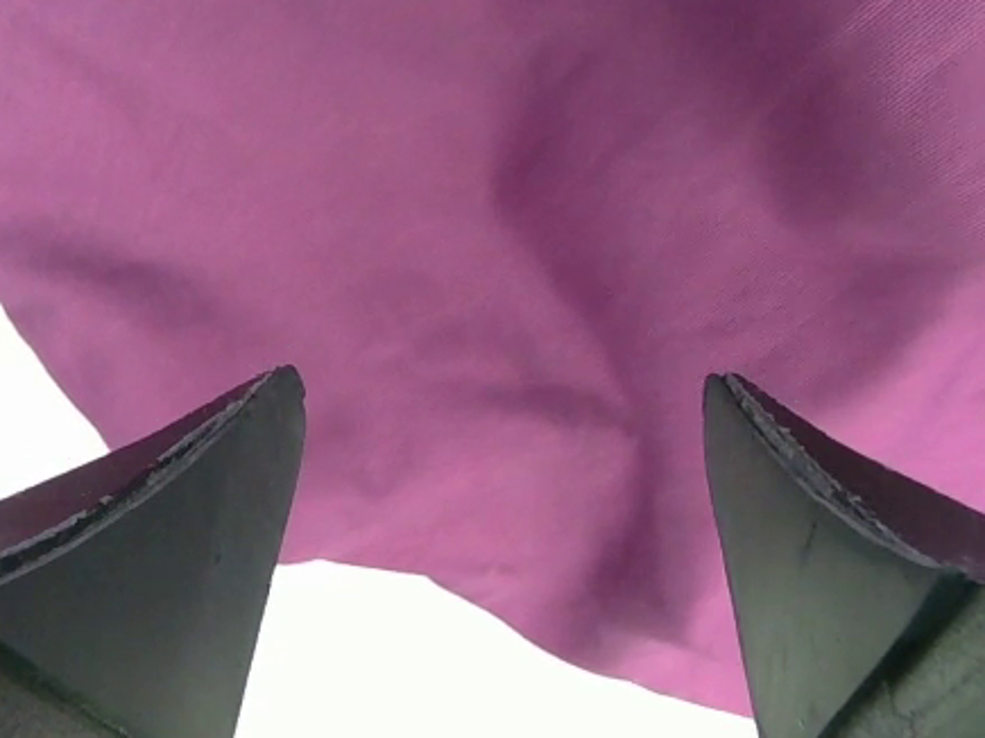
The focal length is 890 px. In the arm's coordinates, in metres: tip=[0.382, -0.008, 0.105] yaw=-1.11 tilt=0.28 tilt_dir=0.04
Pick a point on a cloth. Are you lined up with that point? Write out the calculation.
Cloth: pixel (562, 141)
Where the gripper would land: (481, 151)
Gap right in the picture ≈ 0.019 m
Gap up in the picture ≈ 0.007 m
Picture right, in the arm's axes = (cos(yaw), sin(yaw)) = (cos(-1.11), sin(-1.11)) = (0.445, -0.896)
Picture up, in the arm's axes = (-sin(yaw), cos(yaw)) = (0.896, 0.445)
Move = gap right × picture right + gap up × picture up = 0.019 × (0.445, -0.896) + 0.007 × (0.896, 0.445) = (0.015, -0.014) m
Goal = tip + move = (0.382, -0.008) + (0.015, -0.014) = (0.397, -0.022) m
Distance to move = √(0.015² + (-0.014)²) = 0.021 m
Lined up (within 0.02 m)? 0.021 ≥ 0.02, so no
